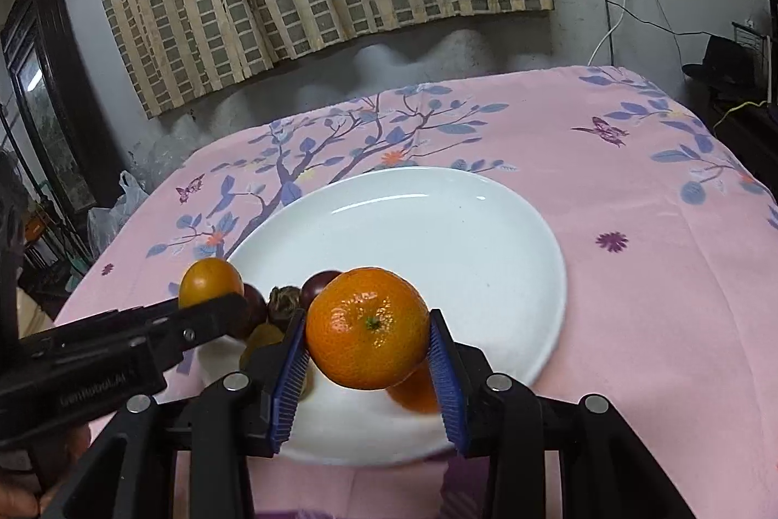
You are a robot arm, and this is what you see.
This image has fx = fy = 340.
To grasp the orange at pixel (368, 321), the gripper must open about 0.042 m.
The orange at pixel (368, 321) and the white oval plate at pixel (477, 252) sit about 0.157 m from each other.
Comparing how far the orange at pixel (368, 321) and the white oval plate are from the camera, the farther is the white oval plate.
